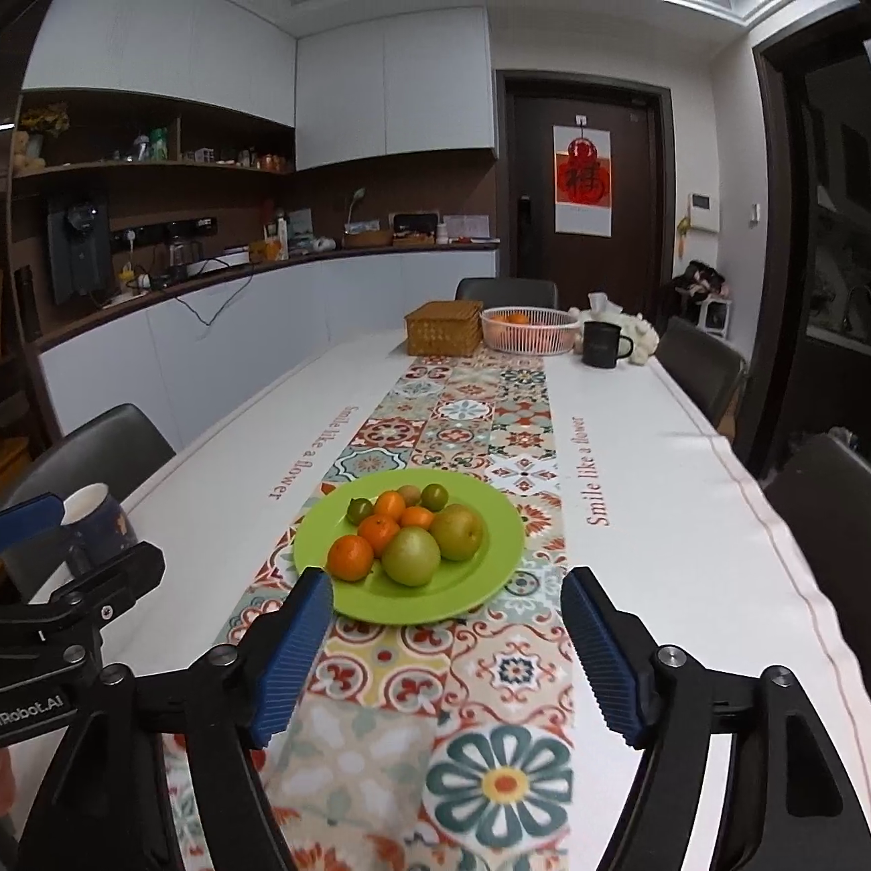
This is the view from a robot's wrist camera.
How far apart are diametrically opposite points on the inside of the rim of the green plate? 19.4 cm
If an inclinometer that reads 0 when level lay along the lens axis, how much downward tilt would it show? 27 degrees
